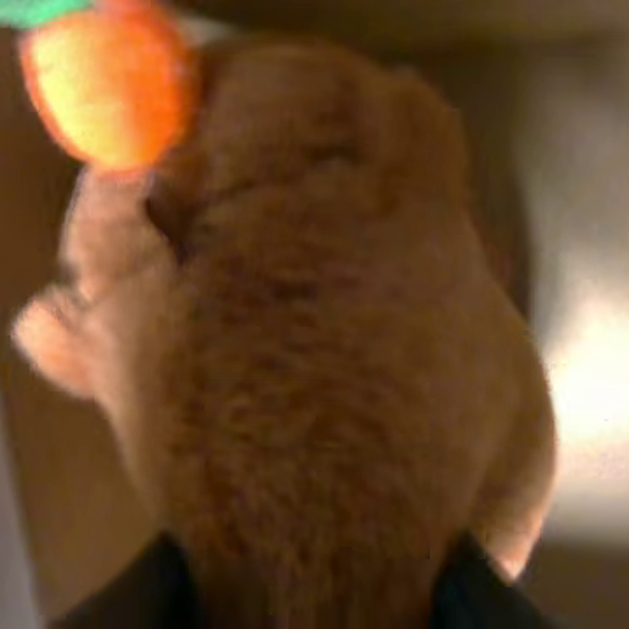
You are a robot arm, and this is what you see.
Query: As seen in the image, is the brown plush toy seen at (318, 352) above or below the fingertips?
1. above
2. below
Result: 1
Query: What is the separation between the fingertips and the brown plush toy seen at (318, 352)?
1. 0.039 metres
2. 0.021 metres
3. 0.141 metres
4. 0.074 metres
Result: 1
